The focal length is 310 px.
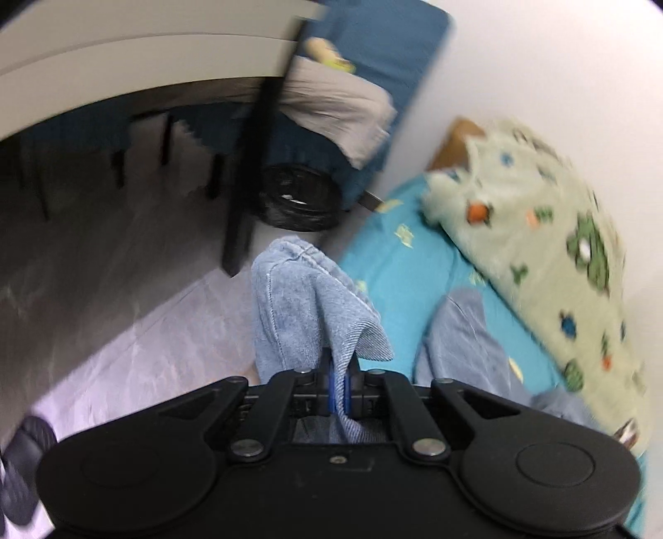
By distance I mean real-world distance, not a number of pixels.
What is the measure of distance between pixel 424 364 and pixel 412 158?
90.9cm

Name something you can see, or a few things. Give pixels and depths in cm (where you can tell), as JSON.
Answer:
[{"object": "blue chair", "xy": [373, 61], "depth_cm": 81.2}, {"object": "pant leg hem", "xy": [306, 302]}, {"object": "grey floor", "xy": [103, 269], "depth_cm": 64.1}, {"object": "denim", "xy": [460, 339], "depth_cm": 36.8}]

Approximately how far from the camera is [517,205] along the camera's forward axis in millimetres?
518

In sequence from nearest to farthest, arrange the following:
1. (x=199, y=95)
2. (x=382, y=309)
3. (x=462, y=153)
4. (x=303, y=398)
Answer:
(x=303, y=398) < (x=382, y=309) < (x=199, y=95) < (x=462, y=153)

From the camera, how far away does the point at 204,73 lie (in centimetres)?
30.6

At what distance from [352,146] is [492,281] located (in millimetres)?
411

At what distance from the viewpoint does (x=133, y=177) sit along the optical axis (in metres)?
0.886

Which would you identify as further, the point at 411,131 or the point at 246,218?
the point at 411,131

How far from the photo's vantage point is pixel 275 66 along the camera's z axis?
399mm

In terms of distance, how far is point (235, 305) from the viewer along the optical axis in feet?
2.468

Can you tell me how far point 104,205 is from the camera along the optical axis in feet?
2.498

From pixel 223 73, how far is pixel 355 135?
365 mm

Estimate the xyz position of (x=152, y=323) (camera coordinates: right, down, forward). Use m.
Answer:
(-0.440, 0.092, 0.626)

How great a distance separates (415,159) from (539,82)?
557 millimetres

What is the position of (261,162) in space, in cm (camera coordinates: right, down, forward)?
(-15.6, -24.5, 57.3)

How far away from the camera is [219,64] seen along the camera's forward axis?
1.028 feet

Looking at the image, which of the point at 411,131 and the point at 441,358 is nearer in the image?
the point at 441,358

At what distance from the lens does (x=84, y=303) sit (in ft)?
1.851
